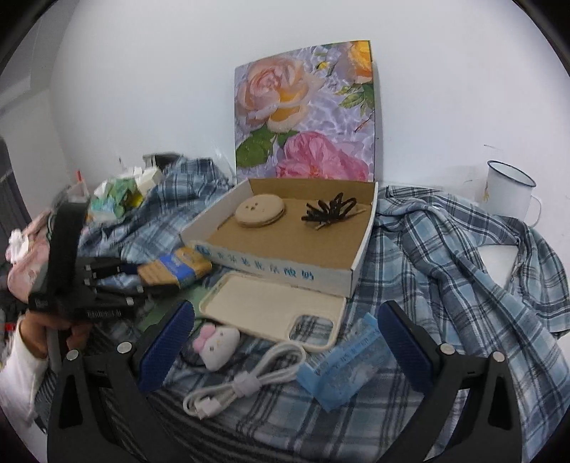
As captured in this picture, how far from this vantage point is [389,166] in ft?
1.33

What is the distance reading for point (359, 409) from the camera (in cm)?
12.0

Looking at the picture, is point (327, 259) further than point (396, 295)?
Yes

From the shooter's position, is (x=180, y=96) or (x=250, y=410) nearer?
(x=250, y=410)

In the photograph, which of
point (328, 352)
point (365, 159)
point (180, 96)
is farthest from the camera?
point (180, 96)

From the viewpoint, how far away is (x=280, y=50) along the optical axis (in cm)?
33.6

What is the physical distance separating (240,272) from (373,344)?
0.575 ft

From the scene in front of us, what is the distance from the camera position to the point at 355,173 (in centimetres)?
33.9

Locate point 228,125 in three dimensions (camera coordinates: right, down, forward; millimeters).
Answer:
(-146, -293, 506)

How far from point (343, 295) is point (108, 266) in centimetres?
27.0

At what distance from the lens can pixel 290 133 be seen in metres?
0.37

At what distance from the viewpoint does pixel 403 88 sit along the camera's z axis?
29.4 cm

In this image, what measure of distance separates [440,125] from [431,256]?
11.24 inches

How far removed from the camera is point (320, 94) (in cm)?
31.8

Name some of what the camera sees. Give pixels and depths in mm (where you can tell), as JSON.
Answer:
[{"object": "pink plush bunny", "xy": [217, 344], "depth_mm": 164}, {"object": "blue tissue packet", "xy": [342, 367], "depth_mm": 125}, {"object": "enamel mug", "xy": [508, 191]}, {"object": "box", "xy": [285, 272], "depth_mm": 215}, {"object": "white cable", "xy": [246, 381]}, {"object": "beige phone case", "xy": [271, 306], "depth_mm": 217}]

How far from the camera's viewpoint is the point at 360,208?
1.032 feet

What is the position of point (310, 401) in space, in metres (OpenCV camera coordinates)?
(0.020, 0.127, 0.134)

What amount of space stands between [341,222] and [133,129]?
90.8 cm
